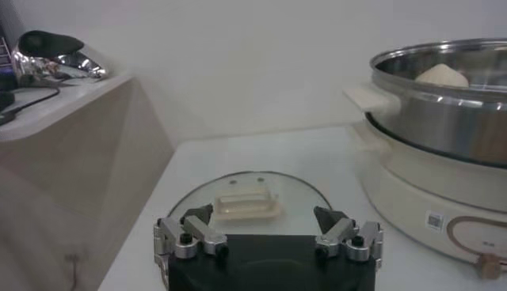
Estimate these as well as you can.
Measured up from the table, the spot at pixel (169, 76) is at 17.6 centimeters.
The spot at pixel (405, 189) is 8.1 centimeters above the table.
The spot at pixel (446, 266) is 0.0 centimeters above the table.
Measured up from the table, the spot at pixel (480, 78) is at 16.1 centimeters.
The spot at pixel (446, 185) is 11.2 centimeters above the table.
